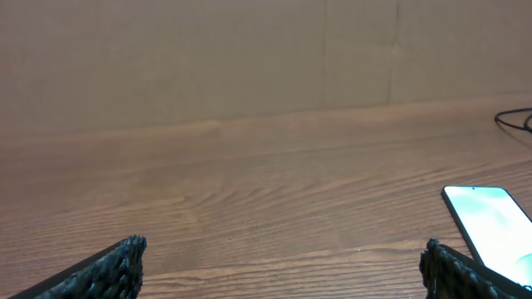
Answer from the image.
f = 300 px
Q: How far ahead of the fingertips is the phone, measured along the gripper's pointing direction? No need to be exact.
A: Looking down the gripper's axis, the fingertips are behind the phone by 6in.
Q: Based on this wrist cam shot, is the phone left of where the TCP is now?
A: no
